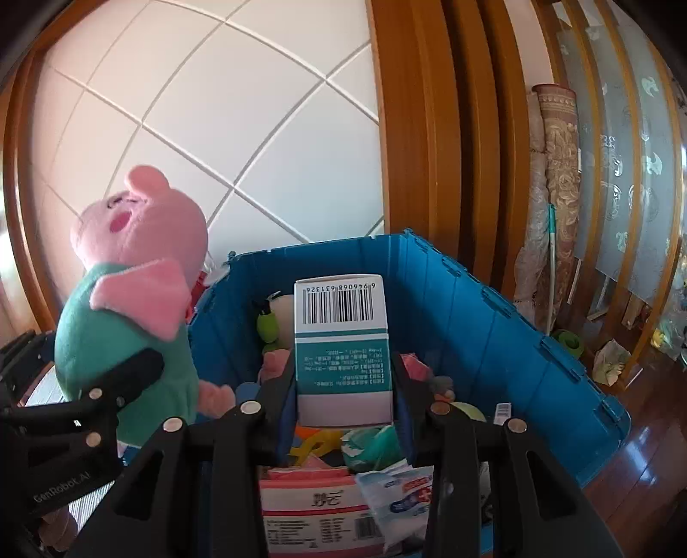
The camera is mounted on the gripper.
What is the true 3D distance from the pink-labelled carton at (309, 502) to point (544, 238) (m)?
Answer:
1.014
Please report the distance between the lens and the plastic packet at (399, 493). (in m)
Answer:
0.154
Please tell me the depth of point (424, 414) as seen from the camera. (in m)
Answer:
0.077
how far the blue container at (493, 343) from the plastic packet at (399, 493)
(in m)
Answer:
0.218
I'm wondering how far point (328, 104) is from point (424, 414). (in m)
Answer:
0.792
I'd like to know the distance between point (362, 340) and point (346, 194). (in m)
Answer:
0.714
